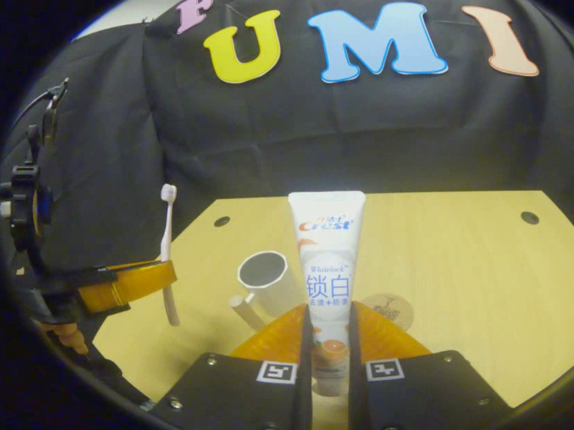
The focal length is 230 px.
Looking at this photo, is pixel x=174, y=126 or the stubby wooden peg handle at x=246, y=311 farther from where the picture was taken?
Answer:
Pixel x=174, y=126 sits farther back.
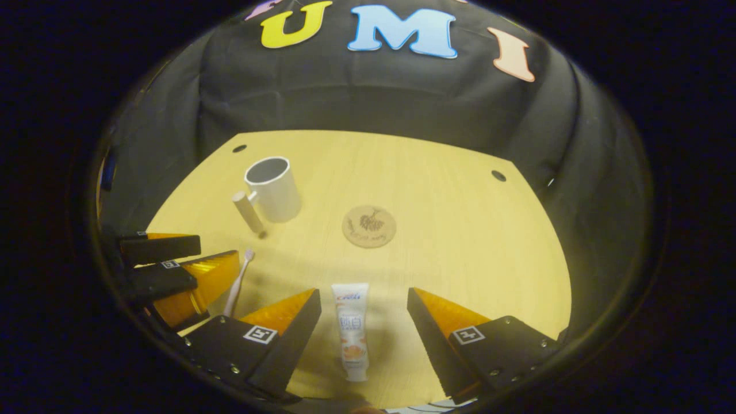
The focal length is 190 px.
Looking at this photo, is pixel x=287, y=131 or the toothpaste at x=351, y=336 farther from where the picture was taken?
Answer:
Pixel x=287, y=131 sits farther back.
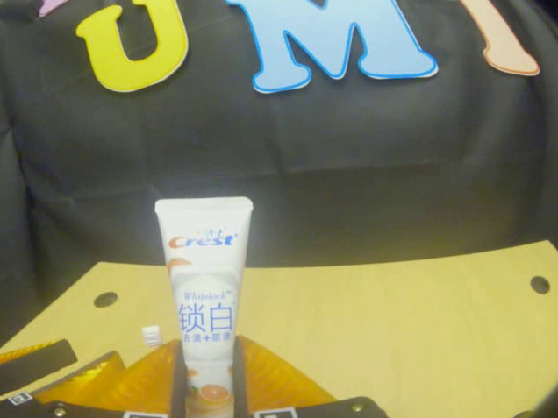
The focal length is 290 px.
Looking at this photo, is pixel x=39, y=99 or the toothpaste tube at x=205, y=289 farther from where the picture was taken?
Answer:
Pixel x=39, y=99 sits farther back.
